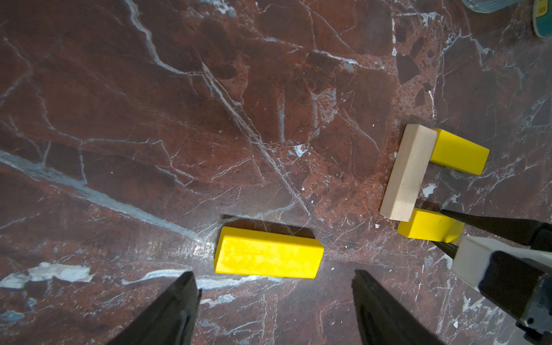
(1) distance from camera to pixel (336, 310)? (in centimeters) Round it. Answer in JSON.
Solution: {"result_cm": 21}
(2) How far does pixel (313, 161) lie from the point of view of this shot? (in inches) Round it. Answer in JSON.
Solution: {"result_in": 7}
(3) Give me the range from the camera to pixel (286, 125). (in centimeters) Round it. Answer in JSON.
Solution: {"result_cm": 16}
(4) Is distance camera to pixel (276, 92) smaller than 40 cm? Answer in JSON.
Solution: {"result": true}
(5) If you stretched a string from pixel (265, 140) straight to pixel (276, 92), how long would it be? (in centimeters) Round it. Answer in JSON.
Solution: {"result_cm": 3}
